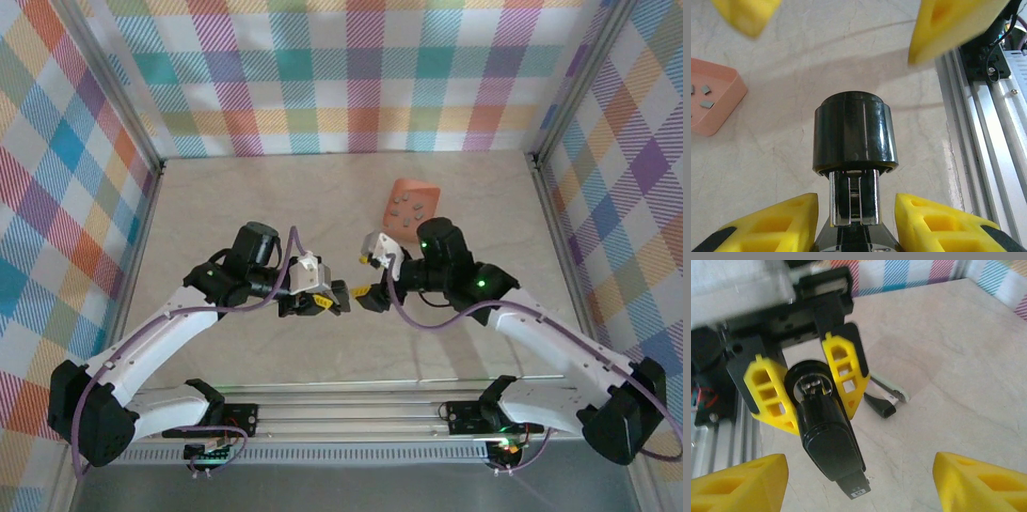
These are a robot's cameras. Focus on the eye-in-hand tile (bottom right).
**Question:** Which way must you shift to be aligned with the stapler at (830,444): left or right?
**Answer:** The answer is left.

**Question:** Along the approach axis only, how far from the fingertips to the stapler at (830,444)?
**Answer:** The stapler at (830,444) is 2.0 centimetres ahead.

